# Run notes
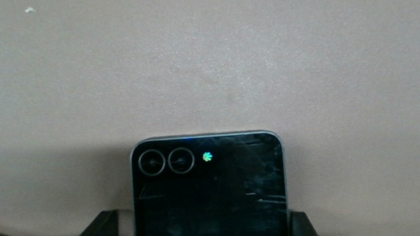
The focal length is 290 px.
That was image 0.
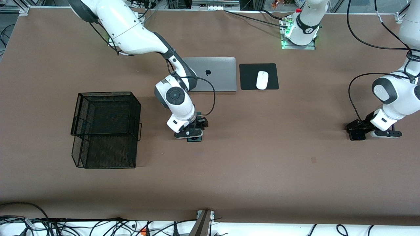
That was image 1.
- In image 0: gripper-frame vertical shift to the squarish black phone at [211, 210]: up: 2 cm
